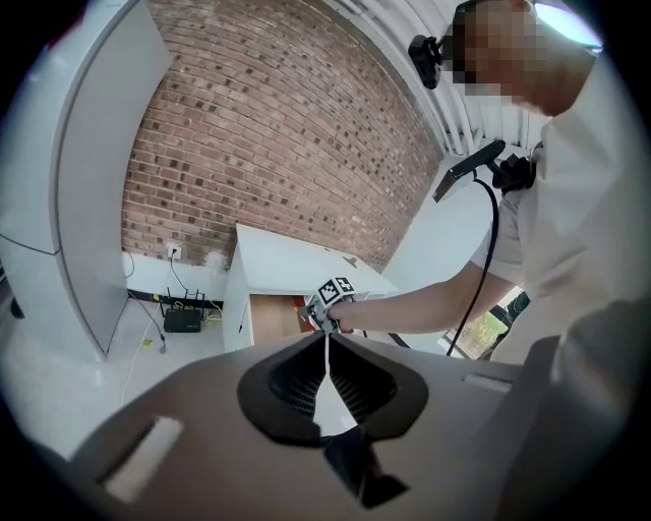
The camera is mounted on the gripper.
Q: what depth is the spot at <352, 122> at
[inches]
A: I'd say 36.2 inches.
Q: At which pixel can you see the drawer, and how far away, in inches?
A: <274, 315>, 27.7 inches
